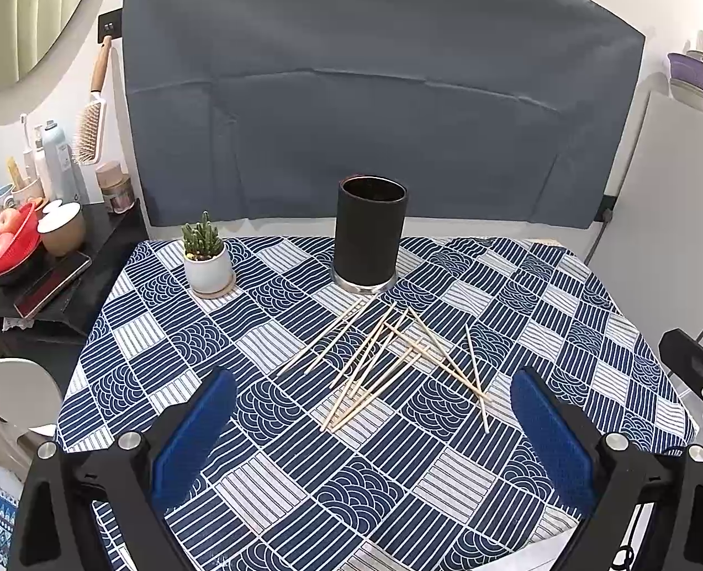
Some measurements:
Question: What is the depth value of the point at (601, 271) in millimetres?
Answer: 843 millimetres

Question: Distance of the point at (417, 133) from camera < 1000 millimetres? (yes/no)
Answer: Yes

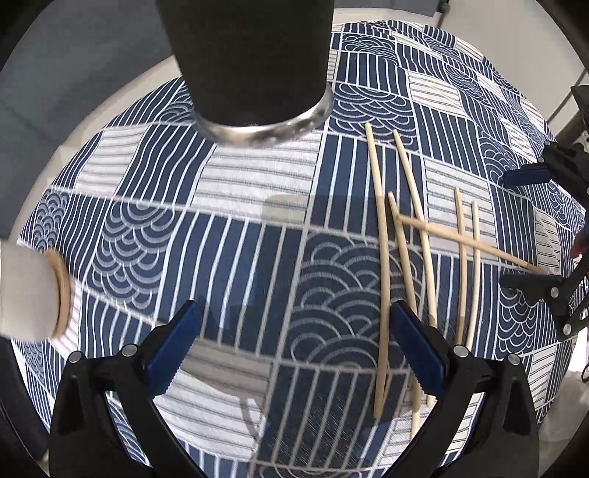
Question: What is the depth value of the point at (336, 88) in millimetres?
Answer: 165 millimetres

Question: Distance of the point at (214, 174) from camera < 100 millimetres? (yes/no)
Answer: No

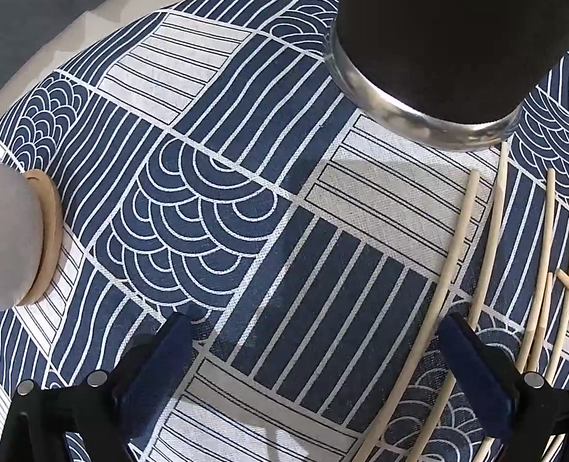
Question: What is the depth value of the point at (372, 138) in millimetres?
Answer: 125 millimetres

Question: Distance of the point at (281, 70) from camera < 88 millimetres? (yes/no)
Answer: No

